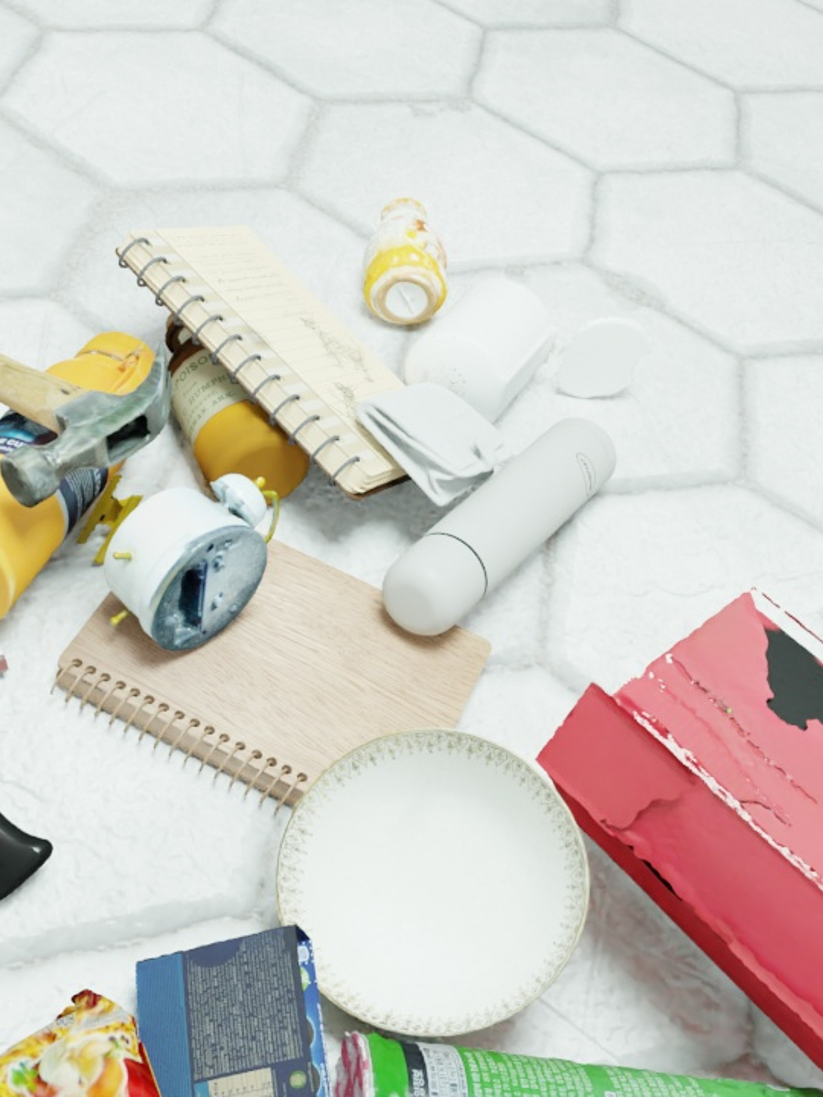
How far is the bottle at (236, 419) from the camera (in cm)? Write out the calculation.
Endpoints: (167, 332), (304, 478)
Actual span ≈ 13.2 cm
Apparent span = √((304 - 167)² + (478 - 332)²) = 200 px
Focal length ≈ 1400 px
Depth = focal length × actual span / apparent span = 1400 × 13.2 / 200 = 92.4 cm
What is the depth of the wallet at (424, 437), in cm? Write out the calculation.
Endpoints: (384, 391), (474, 487)
Actual span ≈ 8.3 cm
Apparent span = √((474 - 384)² + (487 - 391)²) = 132 px
Depth = focal length × actual span / apparent span = 1400 × 8.3 / 132 = 88.0 cm
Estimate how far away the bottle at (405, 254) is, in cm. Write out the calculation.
Endpoints: (405, 197), (405, 327)
Actual span ≈ 9.8 cm
Apparent span = 327 - 197 = 130 px
Depth = focal length × actual span / apparent span = 1400 × 9.8 / 130 = 105.5 cm
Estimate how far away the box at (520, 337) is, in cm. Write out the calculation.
Endpoints: (430, 322), (622, 392)
Actual span ≈ 14.3 cm
Apparent span = √((622 - 430)² + (392 - 322)²) = 204 px
Depth = focal length × actual span / apparent span = 1400 × 14.3 / 204 = 98.1 cm
